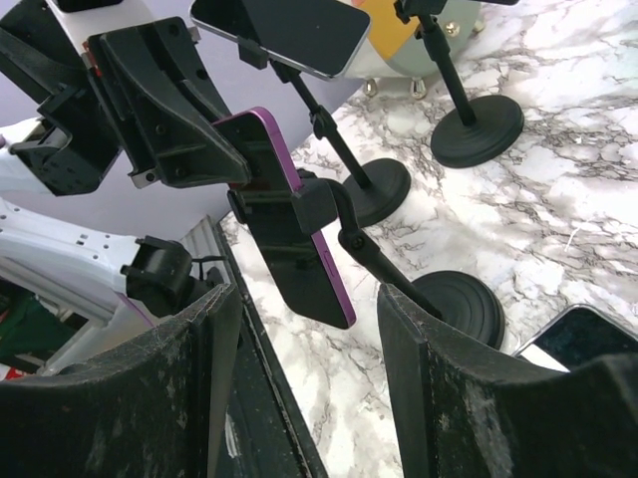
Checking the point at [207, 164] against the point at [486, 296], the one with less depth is the point at [207, 164].
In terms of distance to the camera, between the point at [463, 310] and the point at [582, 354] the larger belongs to the point at [463, 310].
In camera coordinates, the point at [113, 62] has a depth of twenty-three centimetres.
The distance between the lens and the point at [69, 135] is thirty-two centimetres.
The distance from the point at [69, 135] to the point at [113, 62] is twelve centimetres.
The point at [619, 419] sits three centimetres from the camera.
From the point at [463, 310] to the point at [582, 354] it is ten centimetres.
